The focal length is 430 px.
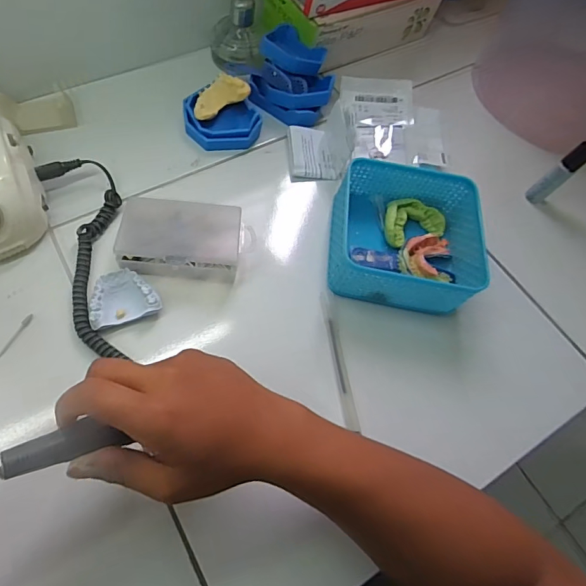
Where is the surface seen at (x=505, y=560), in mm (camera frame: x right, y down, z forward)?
(128, 165, 312)

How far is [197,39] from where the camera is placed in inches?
22.86

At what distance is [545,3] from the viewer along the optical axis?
21.87 inches

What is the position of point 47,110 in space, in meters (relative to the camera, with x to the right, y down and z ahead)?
(-0.278, -0.207, 0.438)

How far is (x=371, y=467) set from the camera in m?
0.30

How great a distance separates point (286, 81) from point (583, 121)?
444 mm

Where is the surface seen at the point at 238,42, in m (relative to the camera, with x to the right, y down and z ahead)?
(-0.072, -0.327, 0.535)

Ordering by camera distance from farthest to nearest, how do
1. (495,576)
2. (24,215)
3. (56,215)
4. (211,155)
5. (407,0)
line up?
(407,0) > (211,155) > (56,215) > (24,215) > (495,576)

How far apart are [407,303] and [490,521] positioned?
0.19 metres

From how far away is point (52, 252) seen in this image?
0.40m

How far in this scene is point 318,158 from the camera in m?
0.51

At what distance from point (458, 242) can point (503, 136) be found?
21.8 cm

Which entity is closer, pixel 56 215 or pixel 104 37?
pixel 56 215

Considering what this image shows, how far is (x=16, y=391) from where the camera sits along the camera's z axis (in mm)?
347

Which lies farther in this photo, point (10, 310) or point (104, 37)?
point (104, 37)

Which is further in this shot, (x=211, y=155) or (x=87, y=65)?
(x=87, y=65)

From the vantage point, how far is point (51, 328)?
37.0cm

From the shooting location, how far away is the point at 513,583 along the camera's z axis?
307 mm

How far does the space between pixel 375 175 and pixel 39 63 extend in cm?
48.5

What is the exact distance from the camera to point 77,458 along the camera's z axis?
0.25 meters

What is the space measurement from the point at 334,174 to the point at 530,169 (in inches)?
9.06

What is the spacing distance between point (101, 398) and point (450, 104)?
635 mm

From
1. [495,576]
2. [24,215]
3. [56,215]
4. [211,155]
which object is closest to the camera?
[495,576]
